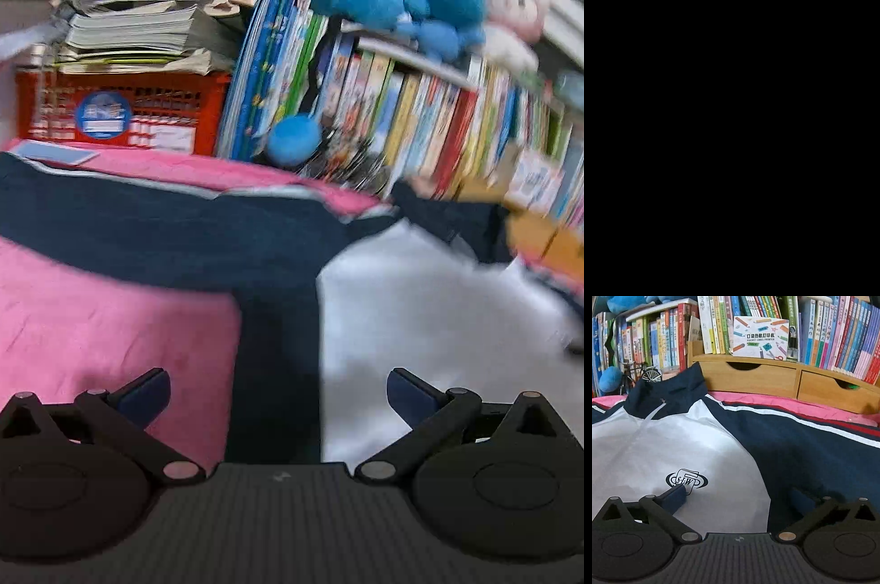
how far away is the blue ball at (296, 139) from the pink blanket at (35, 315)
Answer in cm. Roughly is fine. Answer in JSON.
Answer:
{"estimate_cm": 37}
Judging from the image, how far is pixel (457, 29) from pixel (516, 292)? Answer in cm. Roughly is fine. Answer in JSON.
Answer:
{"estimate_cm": 41}
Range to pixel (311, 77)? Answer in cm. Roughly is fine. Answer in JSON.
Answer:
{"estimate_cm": 40}
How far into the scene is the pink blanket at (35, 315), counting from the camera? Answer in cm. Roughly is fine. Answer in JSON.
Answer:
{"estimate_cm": 17}
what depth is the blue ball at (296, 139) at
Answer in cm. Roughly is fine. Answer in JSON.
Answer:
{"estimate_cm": 41}
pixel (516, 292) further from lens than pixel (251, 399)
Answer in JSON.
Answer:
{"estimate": true}
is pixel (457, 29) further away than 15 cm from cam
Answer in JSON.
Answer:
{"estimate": true}
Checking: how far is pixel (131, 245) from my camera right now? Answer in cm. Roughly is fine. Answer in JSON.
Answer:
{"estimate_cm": 24}
